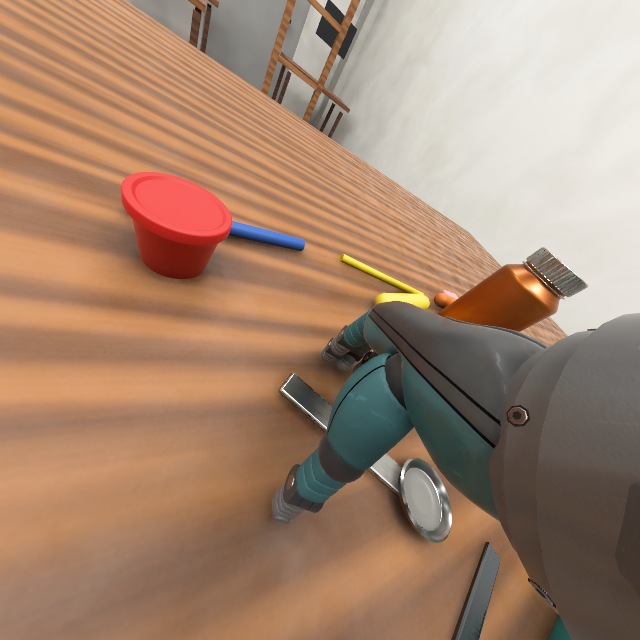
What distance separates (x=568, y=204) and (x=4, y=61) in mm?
2113

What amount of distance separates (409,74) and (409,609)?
3723 millimetres

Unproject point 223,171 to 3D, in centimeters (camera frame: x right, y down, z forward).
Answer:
(-13.8, -21.3, 33.8)

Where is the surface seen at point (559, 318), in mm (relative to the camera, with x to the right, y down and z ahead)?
(1354, -8, 1332)

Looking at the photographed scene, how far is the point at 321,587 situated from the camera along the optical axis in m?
0.127

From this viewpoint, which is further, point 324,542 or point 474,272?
point 474,272

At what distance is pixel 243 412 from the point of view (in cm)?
15.9

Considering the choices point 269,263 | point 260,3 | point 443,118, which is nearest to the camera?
point 269,263

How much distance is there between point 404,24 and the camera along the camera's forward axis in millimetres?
2626

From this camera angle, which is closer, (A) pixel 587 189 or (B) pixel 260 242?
(B) pixel 260 242

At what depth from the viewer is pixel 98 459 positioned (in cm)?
11.2

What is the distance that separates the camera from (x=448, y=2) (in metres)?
2.183

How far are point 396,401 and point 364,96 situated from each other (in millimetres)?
4250

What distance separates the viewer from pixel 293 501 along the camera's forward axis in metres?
0.112

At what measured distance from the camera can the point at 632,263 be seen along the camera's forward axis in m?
1.144

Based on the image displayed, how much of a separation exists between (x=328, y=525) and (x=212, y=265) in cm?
22.2

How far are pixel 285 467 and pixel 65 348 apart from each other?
144mm

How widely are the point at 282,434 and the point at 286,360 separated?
5.9 centimetres

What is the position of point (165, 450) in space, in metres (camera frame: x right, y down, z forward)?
(-0.083, 0.070, 0.127)

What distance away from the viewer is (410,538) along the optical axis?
16.8 centimetres

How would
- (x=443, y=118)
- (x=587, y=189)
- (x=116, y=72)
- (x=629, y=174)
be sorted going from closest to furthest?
(x=116, y=72)
(x=629, y=174)
(x=587, y=189)
(x=443, y=118)

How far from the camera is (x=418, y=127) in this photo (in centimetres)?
230.2

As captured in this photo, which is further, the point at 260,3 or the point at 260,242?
the point at 260,3
